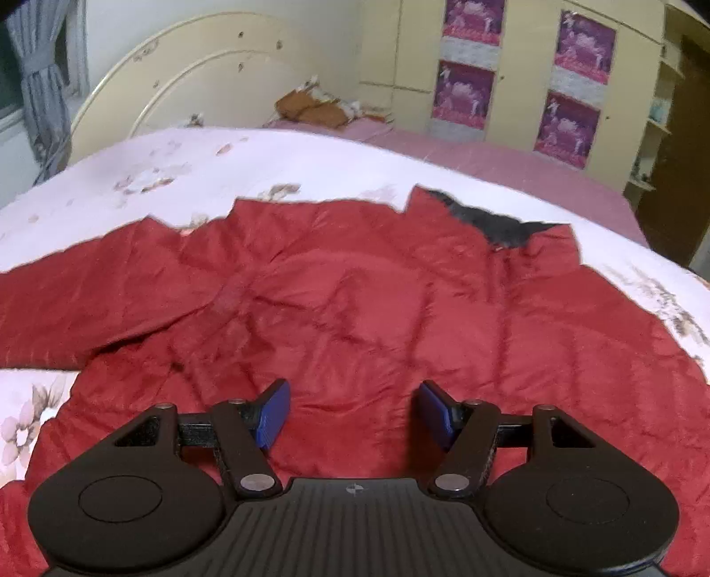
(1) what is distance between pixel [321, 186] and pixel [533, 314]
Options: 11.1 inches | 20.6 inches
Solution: 11.1 inches
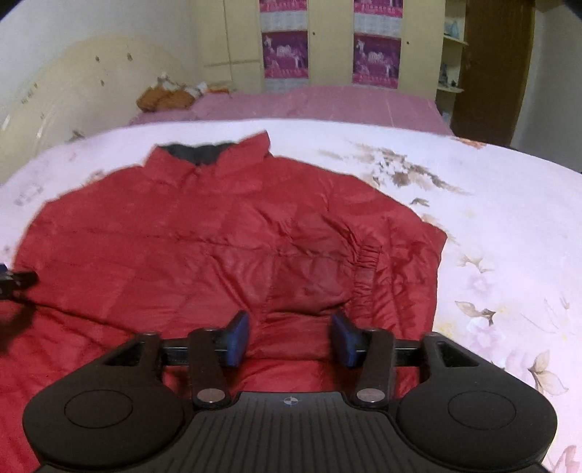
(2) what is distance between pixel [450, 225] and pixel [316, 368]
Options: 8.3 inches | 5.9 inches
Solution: 8.3 inches
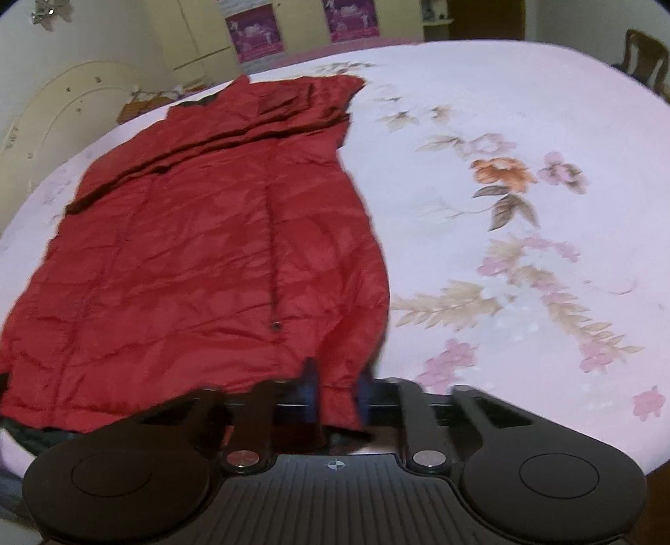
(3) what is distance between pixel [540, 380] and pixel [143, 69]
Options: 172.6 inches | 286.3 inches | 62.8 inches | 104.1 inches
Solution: 104.1 inches
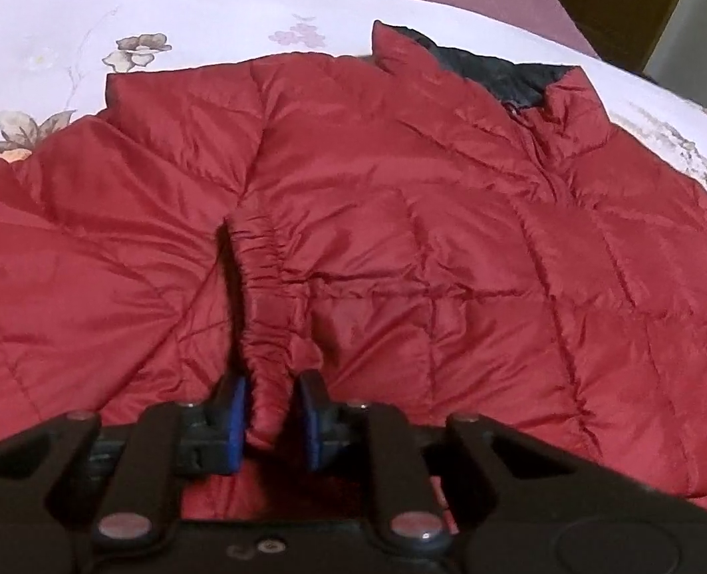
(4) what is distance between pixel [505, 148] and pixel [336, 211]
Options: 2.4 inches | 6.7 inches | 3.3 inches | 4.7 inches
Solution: 4.7 inches
